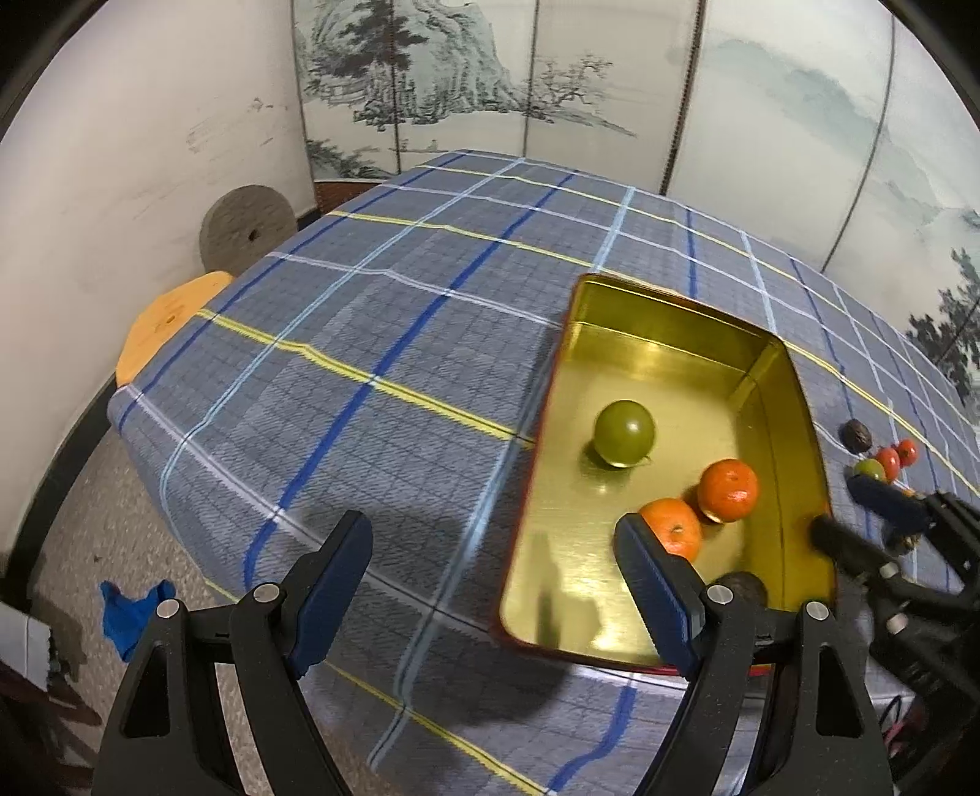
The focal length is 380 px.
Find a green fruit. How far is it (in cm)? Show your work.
Location: (622, 432)
Endpoints: (617, 468), (631, 400)
Span in pixels = √((631 − 617)² + (468 − 400)²) = 69 px
Actual span ≈ 3.8 cm
Depth = focal length × actual span / span in pixels = 380 × 3.8 / 69 = 20.9 cm
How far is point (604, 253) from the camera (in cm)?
36.2
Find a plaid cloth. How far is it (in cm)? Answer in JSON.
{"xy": [380, 344], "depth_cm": 26.4}
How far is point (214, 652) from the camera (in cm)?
5.4
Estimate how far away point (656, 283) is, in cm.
33.4
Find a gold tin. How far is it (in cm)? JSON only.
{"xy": [790, 392], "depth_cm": 20.5}
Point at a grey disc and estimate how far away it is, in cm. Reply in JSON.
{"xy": [248, 228], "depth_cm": 113.1}
